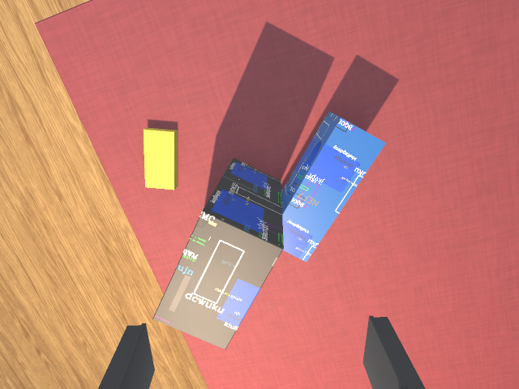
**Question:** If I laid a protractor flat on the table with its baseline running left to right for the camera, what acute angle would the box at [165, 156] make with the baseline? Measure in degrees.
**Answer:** 85

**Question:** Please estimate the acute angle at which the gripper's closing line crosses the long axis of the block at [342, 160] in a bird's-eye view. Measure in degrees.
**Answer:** 61

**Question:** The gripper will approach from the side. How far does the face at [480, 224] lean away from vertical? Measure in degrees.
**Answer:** 90

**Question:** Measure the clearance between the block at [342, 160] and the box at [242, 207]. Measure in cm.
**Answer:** 0.7

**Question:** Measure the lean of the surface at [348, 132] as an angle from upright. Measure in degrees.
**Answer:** 90

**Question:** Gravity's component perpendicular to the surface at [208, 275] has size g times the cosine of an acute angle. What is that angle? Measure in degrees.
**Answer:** 0

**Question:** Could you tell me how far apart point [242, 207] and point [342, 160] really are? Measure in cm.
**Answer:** 14.3

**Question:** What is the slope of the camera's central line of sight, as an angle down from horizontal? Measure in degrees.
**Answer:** 71

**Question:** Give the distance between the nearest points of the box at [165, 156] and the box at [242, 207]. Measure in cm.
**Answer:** 6.0

